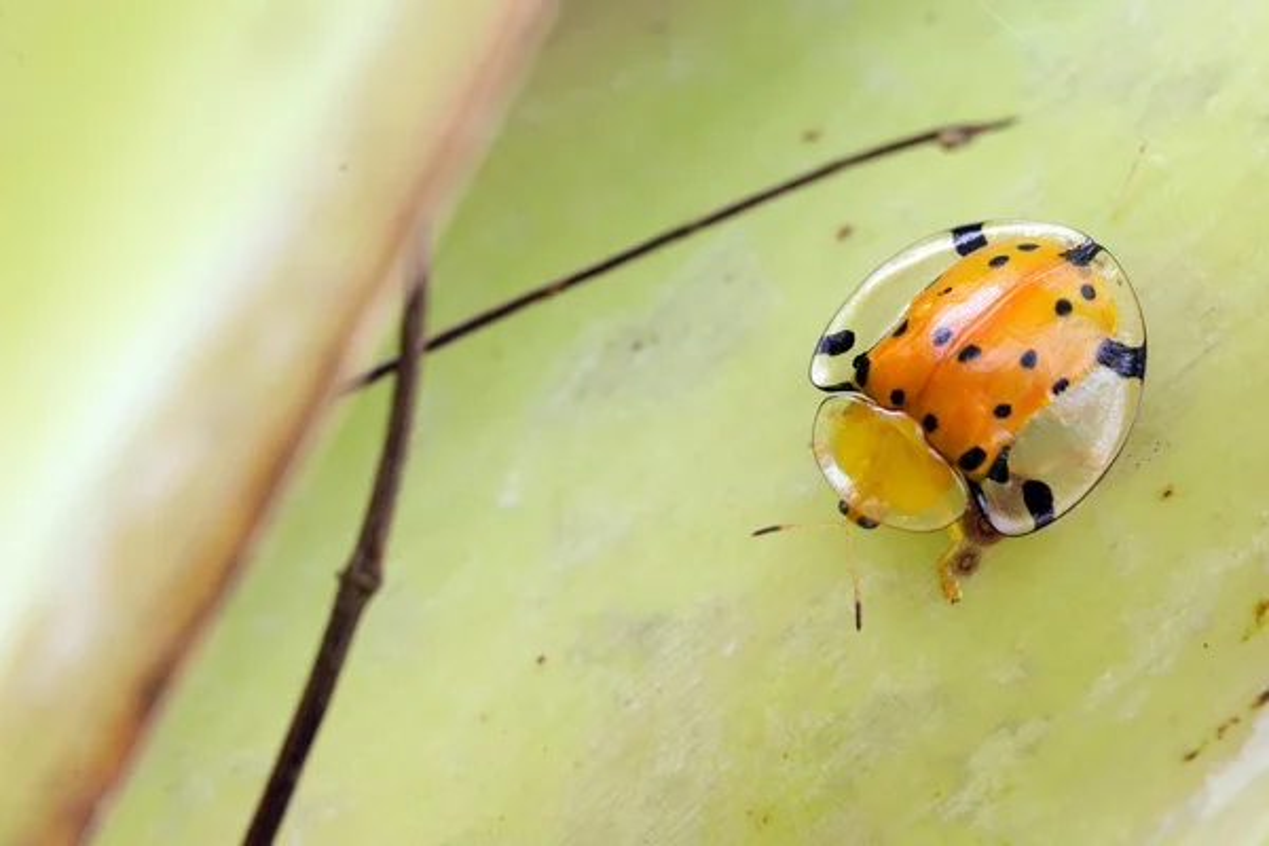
**Question:** how big is the thin brown twig located at x=682, y=233 lengthwise
I need it in mm.
**Answer:** 21

